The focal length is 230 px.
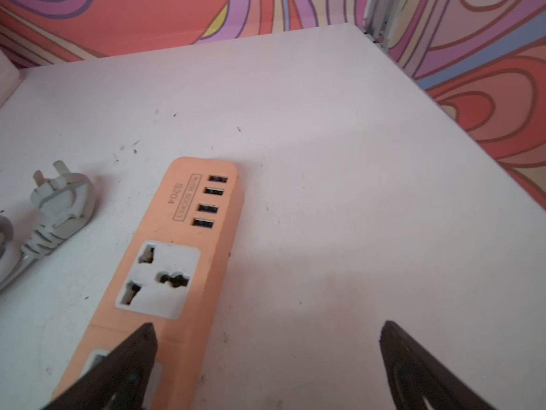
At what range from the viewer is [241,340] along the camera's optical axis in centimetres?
12.8

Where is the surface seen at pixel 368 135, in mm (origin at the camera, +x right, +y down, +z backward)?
(90, -61, -218)

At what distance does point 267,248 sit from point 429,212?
0.124 m

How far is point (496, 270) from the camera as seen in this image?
0.150 m

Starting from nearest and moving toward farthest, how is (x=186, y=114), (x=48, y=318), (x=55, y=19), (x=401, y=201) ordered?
(x=48, y=318), (x=401, y=201), (x=186, y=114), (x=55, y=19)

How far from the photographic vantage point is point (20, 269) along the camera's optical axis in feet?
0.458

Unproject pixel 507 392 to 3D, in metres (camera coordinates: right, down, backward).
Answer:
(0.118, 0.088, -0.117)

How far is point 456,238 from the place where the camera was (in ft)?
0.532

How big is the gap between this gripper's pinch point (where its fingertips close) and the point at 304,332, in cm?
4.3

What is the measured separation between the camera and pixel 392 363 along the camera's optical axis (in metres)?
0.088

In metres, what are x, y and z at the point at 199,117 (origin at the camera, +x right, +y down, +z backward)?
(-0.075, -0.083, -0.232)

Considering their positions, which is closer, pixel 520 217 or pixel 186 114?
pixel 520 217

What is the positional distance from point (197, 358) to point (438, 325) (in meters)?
0.134

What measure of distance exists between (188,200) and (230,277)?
0.052 metres

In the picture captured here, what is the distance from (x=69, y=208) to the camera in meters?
0.151

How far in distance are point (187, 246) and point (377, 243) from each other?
124mm

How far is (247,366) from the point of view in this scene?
12.2cm

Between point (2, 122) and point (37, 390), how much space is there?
0.258m

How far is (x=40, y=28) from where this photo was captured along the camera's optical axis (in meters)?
0.300

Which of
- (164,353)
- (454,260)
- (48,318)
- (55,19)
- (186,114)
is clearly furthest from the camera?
(55,19)

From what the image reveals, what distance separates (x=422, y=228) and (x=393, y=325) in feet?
0.333

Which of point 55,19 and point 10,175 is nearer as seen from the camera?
point 10,175

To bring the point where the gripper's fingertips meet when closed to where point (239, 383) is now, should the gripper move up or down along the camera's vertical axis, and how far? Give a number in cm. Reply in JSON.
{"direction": "down", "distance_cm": 3.5}

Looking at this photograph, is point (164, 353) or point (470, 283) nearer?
point (164, 353)

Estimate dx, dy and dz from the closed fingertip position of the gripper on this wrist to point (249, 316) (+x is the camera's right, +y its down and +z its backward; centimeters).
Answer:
(-1.3, 1.1, -3.9)

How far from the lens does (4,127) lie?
0.746 feet

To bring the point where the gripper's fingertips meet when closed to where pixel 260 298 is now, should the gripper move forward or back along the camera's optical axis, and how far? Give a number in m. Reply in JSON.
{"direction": "forward", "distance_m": 0.045}
